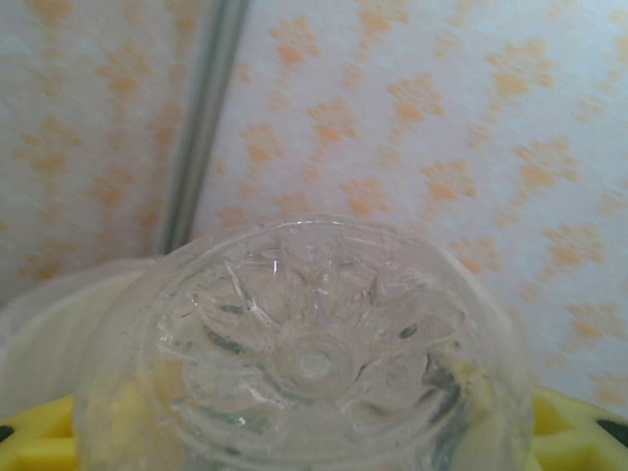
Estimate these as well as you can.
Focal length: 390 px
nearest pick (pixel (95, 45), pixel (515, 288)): pixel (95, 45)
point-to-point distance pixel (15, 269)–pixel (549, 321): 550 millimetres
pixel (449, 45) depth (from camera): 363 millimetres
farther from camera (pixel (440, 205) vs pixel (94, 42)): pixel (440, 205)
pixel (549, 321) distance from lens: 434 millimetres
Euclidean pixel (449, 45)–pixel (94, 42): 311 millimetres
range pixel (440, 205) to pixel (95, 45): 359 millimetres
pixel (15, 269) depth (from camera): 347 millimetres
